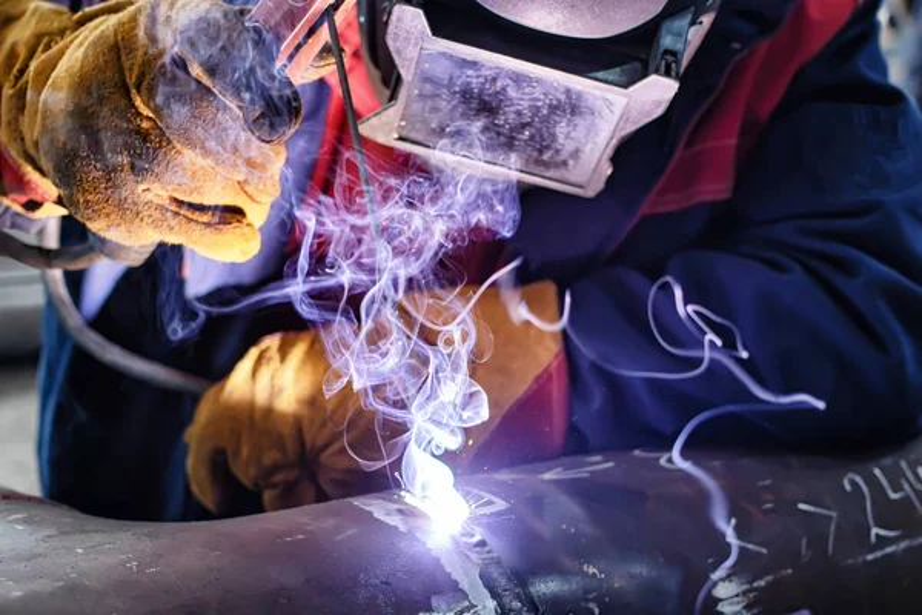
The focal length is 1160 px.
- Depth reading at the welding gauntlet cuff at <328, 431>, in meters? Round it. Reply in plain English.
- Somewhere near 0.83 m.
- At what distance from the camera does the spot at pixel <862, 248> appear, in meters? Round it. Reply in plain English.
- Close to 0.84 m.
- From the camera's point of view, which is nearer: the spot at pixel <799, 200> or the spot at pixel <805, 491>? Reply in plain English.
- The spot at pixel <805, 491> is closer.
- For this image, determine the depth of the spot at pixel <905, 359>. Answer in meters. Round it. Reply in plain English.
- Roughly 0.78 m from the viewpoint.
